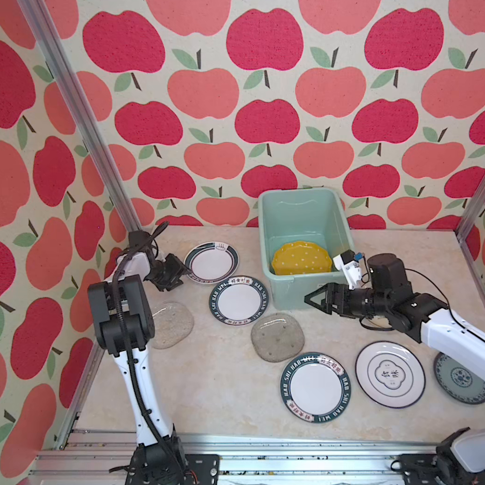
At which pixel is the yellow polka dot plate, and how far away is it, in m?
(293, 258), 1.141 m
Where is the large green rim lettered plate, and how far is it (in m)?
(315, 387), 0.871 m
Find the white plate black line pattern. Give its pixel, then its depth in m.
(389, 374), 0.895 m
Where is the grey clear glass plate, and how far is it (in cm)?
(276, 336), 97.4 cm
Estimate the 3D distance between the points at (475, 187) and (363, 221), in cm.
37.2
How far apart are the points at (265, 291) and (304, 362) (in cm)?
25.1
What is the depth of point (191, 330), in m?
0.969
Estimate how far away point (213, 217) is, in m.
1.231
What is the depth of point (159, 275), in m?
0.947
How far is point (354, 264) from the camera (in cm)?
75.2
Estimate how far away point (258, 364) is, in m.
0.920
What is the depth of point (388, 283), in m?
0.643
